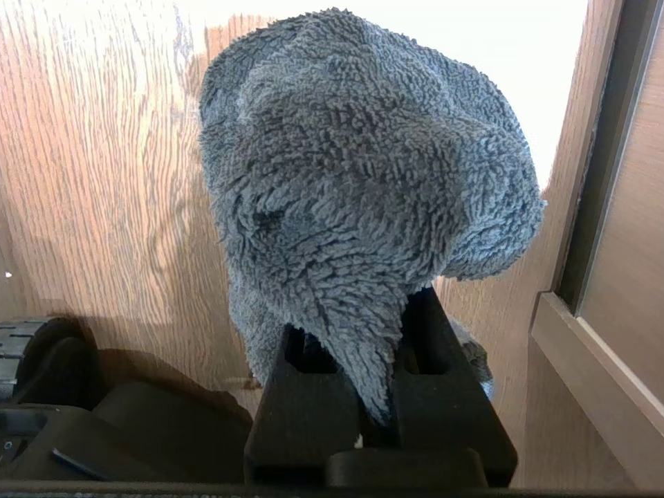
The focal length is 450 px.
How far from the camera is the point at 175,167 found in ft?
1.452

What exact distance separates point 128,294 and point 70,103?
21.1 cm

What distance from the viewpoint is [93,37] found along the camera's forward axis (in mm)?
395

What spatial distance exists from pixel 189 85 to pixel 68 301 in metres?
0.292

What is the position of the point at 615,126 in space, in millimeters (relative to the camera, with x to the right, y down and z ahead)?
(255, -111, 407)

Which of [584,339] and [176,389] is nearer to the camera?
[584,339]

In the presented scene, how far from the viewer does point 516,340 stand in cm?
52.3

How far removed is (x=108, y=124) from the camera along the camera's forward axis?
0.427 m

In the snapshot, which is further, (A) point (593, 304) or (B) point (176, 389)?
(B) point (176, 389)

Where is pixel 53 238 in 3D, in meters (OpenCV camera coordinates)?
(-0.305, -0.011, 0.476)

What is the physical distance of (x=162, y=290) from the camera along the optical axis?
0.499 m

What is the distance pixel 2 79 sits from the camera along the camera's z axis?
411 mm

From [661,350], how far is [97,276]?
0.543 meters

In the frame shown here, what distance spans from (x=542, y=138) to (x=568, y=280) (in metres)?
0.152

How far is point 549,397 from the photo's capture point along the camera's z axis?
1.791 feet

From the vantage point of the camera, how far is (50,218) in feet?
1.532
